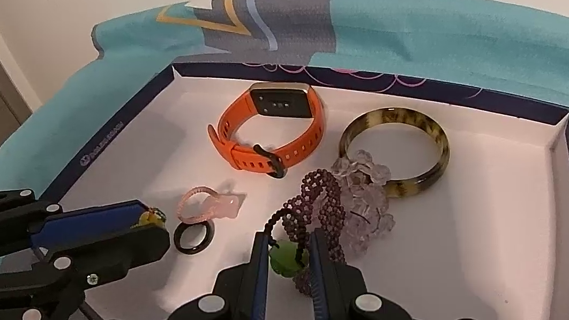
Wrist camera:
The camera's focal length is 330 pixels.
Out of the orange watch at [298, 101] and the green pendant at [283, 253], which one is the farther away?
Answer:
the orange watch
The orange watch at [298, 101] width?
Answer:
2.6 inches
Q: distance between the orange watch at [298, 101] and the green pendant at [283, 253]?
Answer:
4.2 inches
